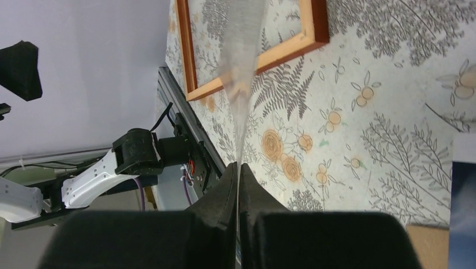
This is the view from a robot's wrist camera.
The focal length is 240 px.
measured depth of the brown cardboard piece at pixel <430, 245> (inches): 6.3
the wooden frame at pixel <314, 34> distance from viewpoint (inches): 7.9
